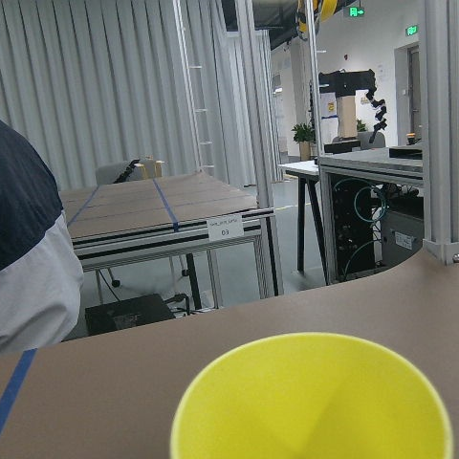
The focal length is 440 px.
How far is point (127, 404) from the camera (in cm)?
28.3
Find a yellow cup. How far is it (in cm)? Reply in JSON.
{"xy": [299, 396], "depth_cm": 18.8}
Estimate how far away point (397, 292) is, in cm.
40.2
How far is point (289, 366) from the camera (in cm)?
18.8
